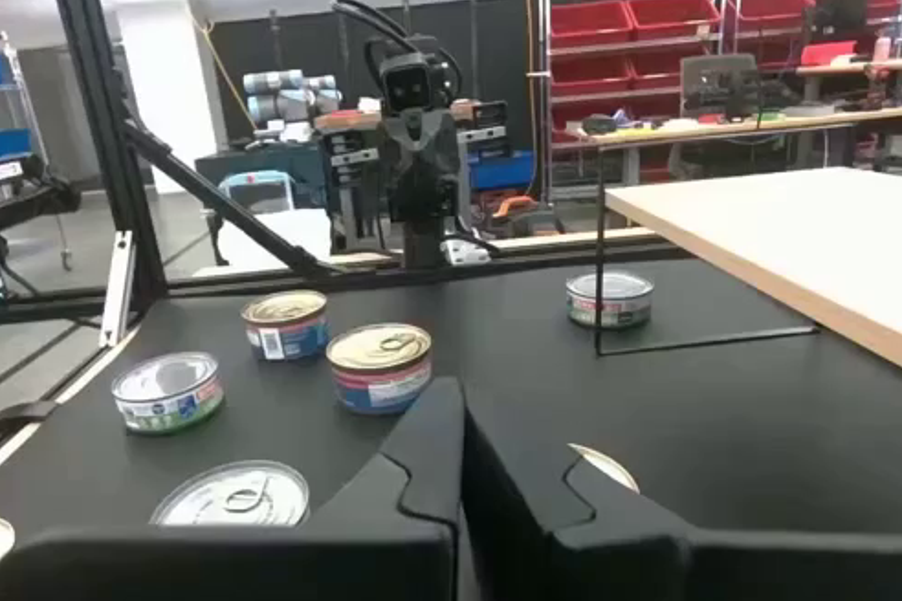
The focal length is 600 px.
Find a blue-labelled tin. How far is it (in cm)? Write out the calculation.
Position in the image: (285, 321)
Edges: (247, 328), (325, 323)
Apparent span = √((325 - 247)² + (328 - 323)²) = 78 px
Real span ≈ 7.6 cm
Depth = focal length · real span / apparent span = 600 · 7.6 / 78 = 58.5 cm
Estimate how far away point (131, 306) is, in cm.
73.6
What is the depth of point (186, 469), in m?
0.42
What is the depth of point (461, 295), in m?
0.69
